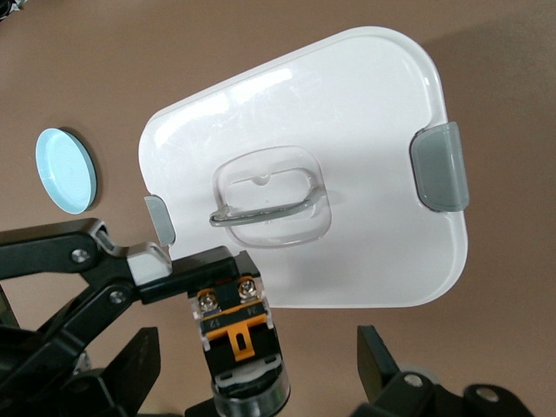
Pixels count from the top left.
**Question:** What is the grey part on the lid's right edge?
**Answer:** A latch

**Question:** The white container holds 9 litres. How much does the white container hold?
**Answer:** The white container holds 9 litres.

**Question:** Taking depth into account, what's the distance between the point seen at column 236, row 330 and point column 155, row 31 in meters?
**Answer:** Approx. 0.491 m

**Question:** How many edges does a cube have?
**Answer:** Twelve edges

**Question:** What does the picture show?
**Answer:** A white lidded container and a small light blue dish sit on a brown surface, with black robot gripper parts in the foreground.

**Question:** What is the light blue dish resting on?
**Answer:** A brown surface

